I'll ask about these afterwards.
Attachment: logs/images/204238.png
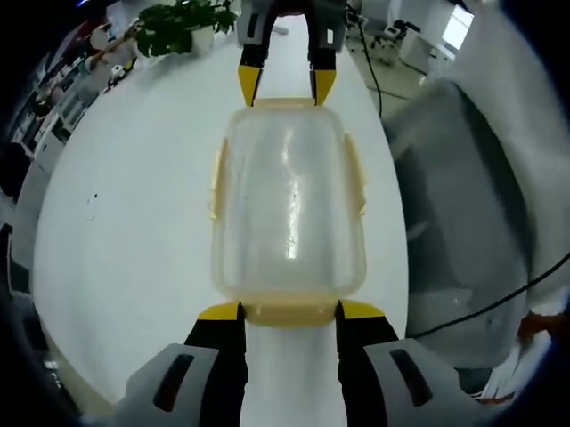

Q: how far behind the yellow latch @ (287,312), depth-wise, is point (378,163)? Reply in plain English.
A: It's 17.8 cm deeper.
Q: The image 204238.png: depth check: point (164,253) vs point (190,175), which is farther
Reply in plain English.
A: point (190,175)
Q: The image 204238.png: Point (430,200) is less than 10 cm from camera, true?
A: No.
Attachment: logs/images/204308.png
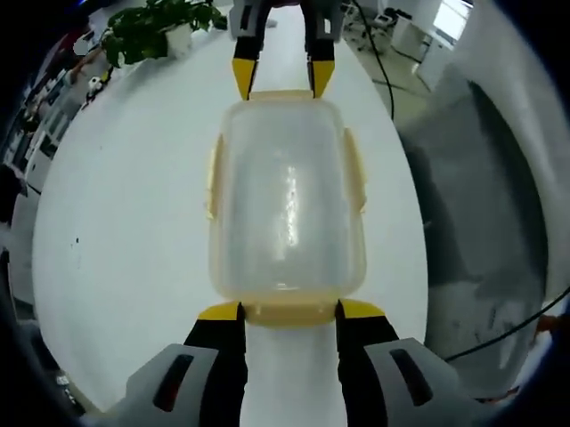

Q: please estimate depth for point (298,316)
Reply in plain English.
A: Roughly 11.1 cm.
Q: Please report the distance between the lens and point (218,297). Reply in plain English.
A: That's 18.0 cm.
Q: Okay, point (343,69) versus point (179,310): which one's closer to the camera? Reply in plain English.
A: point (179,310)
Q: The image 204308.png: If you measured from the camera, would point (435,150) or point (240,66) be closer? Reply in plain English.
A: Point (240,66).
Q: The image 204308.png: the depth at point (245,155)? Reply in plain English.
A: 21.1 cm from the camera.
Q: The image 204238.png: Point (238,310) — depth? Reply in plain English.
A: Looks like 9.2 cm.
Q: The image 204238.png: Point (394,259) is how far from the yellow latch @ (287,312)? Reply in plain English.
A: The distance is about 19.4 cm.
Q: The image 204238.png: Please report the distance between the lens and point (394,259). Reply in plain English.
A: It's about 23.2 cm away.
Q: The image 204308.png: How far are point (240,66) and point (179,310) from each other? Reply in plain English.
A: approx 26.4 cm
